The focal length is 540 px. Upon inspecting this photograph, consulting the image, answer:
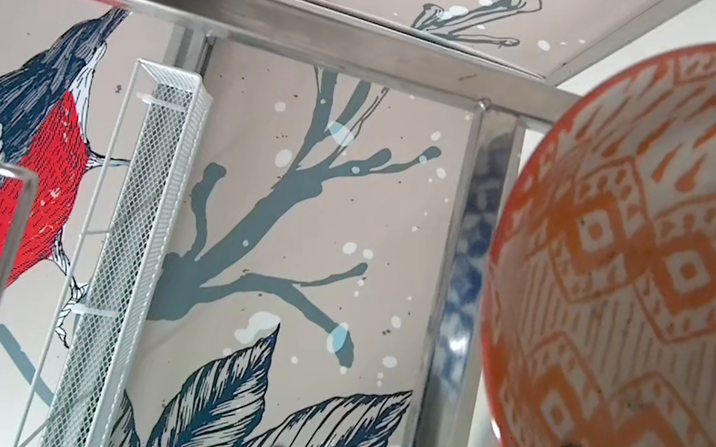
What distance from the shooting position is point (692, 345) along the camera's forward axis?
14.6cm

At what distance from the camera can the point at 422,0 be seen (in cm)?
49.4

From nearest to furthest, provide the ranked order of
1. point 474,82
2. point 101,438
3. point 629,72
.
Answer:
point 629,72 < point 474,82 < point 101,438

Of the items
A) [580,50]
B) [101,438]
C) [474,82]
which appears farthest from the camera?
[101,438]

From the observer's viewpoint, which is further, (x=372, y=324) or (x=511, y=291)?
(x=372, y=324)

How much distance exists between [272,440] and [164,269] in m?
0.19

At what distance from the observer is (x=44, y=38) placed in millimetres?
566

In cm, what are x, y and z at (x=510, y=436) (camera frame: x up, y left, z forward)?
(-3.8, -3.1, 10.8)

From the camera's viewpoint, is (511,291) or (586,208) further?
(586,208)

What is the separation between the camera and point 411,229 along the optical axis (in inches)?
23.43

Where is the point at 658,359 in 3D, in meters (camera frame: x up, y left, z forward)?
(-0.035, -0.084, 0.147)

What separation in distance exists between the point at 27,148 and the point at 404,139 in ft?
1.22

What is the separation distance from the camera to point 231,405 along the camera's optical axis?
58.0 centimetres

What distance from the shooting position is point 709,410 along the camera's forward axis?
0.461 ft

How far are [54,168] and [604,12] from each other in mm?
530

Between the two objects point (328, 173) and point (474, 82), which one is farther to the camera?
point (328, 173)

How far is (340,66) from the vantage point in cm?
16.0

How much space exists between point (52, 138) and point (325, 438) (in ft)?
1.28

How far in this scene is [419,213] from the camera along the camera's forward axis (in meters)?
0.60

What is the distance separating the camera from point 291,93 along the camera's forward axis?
1.927 feet

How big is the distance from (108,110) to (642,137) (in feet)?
1.80

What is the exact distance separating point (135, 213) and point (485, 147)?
1.459ft

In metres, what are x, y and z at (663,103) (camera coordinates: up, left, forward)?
(0.027, -0.073, 0.120)
